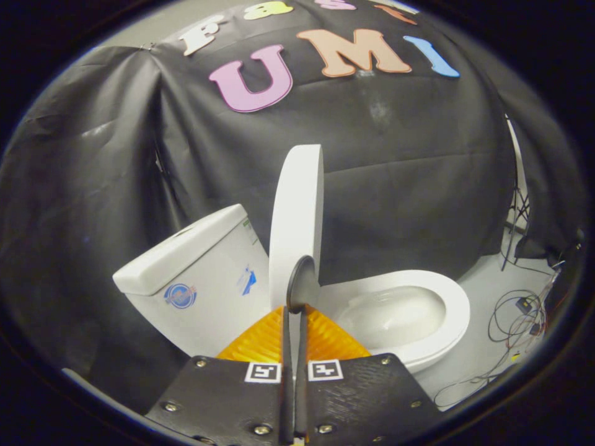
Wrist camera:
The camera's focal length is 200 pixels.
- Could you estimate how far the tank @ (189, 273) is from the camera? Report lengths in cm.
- Roughly 27 cm from the viewpoint.
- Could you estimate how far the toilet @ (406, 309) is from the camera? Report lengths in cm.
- Roughly 40 cm from the viewpoint.
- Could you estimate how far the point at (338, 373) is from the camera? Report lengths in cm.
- Roughly 6 cm from the viewpoint.
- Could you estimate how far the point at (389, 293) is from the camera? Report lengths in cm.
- Roughly 46 cm from the viewpoint.
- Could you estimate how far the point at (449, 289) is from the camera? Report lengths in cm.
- Roughly 35 cm from the viewpoint.
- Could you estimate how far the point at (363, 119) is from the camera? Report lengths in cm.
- Roughly 61 cm from the viewpoint.
